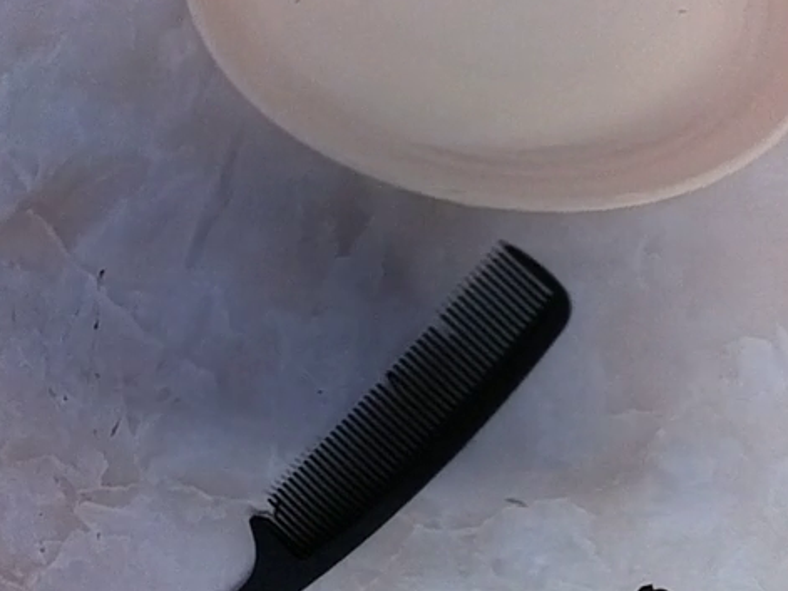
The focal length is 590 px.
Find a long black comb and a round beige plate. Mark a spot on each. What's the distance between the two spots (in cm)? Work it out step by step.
Long black comb: pixel (507, 312), depth: about 15.8 cm
Round beige plate: pixel (499, 69), depth: about 15.5 cm
Difference in the image plane: about 6.9 cm
Depth difference = 15.8 - 15.5 = 0.3 cm
Total distance = sqrt(difference in the image plane^2 + depth difference^2) = sqrt(6.9^2 + 0.3^2) = 6.9 cm
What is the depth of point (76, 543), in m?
0.160
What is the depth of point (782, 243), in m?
0.157
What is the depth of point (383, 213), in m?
0.160
